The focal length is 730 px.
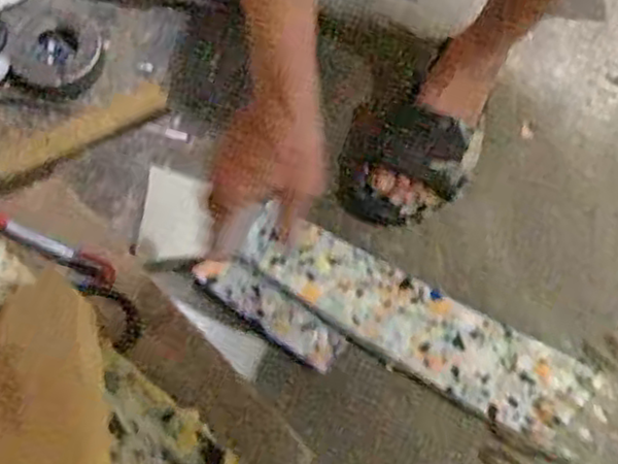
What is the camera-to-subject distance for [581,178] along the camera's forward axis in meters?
0.879

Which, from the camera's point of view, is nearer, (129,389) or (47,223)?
(129,389)

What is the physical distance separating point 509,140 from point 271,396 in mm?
421

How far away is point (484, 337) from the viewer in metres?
0.768

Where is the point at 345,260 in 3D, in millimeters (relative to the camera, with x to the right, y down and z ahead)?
(39, 30, 780)

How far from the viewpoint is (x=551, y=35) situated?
0.926 metres

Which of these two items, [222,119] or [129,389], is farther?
[222,119]

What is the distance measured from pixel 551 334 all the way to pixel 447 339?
126mm

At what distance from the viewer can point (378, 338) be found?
2.492 ft

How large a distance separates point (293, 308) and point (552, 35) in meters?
0.493

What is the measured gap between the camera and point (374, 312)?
2.519 ft

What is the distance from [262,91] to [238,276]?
24.6cm

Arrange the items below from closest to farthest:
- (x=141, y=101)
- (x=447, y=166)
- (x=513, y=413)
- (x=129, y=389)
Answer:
(x=129, y=389)
(x=141, y=101)
(x=513, y=413)
(x=447, y=166)

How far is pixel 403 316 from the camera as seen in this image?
30.33 inches

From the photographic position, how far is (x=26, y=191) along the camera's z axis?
0.627m

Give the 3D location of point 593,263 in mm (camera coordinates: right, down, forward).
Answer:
(325, 36, 836)

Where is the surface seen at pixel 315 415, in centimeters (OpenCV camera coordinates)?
(0.7, 19.4, 78.1)

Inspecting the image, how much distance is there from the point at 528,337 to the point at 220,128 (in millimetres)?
419

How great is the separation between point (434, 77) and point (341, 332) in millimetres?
294

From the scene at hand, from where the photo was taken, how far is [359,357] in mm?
803

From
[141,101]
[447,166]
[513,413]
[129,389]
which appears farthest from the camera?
[447,166]

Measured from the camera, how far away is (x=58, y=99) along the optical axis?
33.51 inches

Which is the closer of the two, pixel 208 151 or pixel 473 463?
pixel 473 463
